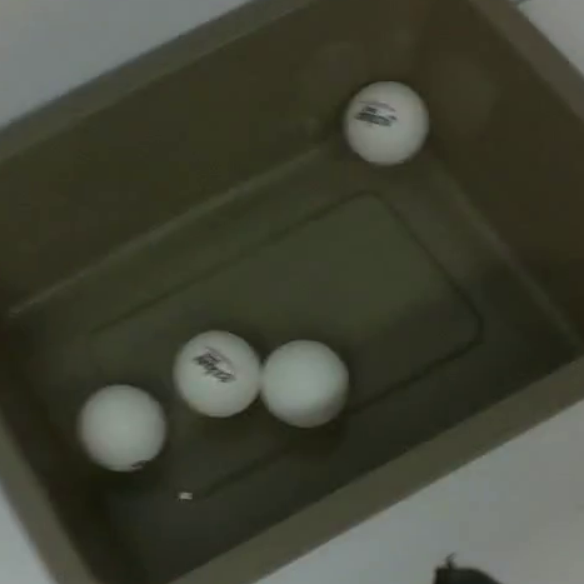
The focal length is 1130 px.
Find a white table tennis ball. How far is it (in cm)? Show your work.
Location: (387, 111)
Edges: (343, 123), (428, 123)
Span in the image = 428 - 343 = 85 px
Actual span: about 4.2 cm
Distance from the camera = focal length * actual span / span in the image = 1130 * 4.2 / 85 = 55.8 cm
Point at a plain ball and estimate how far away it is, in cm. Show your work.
Location: (120, 415)
Edges: (78, 427), (165, 427)
Span in the image = 165 - 78 = 87 px
Actual span: about 4.1 cm
Distance from the camera = focal length * actual span / span in the image = 1130 * 4.1 / 87 = 53.3 cm
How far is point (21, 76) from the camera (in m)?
0.49
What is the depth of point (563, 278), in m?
0.55
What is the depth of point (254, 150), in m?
0.57
